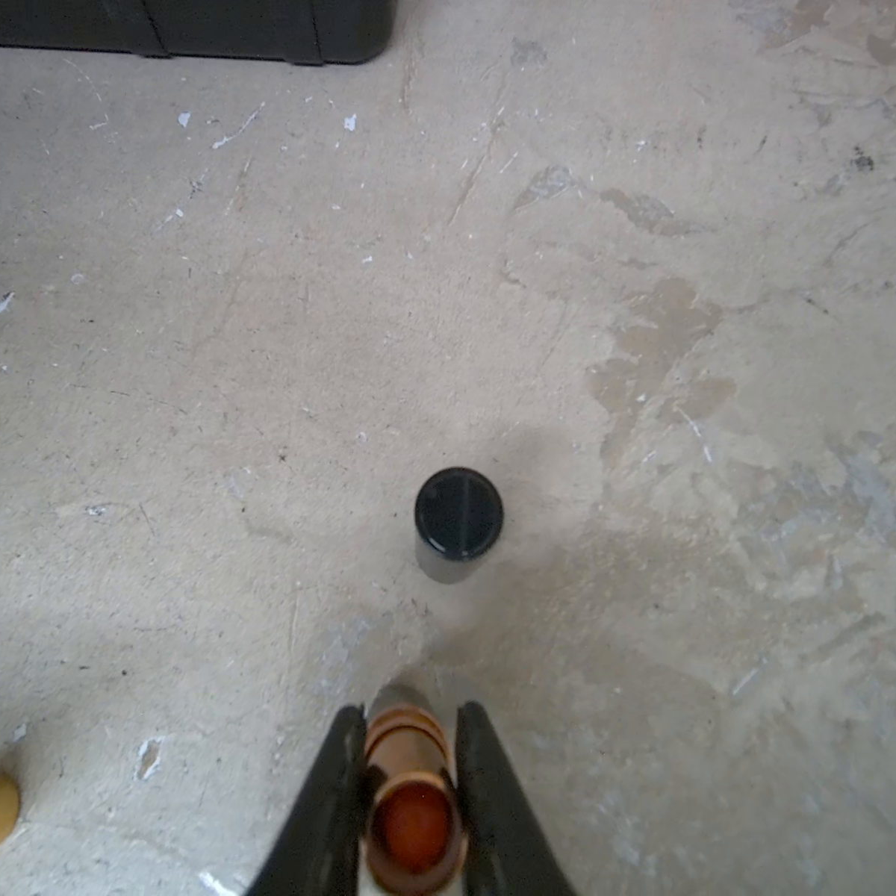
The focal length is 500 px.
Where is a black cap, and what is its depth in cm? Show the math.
Position in the image: (458, 516)
Edge pixels: (422, 486), (496, 540)
Apparent size = √((496 − 422)² + (540 − 486)²) = 92 px
Real size ≈ 1.9 cm
Distance from the camera = focal length × real size / apparent size = 500 × 1.9 / 92 = 10.3 cm
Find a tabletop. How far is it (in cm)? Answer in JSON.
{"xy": [156, 389], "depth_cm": 17.5}
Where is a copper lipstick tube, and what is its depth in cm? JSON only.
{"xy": [412, 829], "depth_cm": 7.5}
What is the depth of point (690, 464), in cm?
16.1
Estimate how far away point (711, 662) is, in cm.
14.2
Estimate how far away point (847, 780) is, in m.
0.132
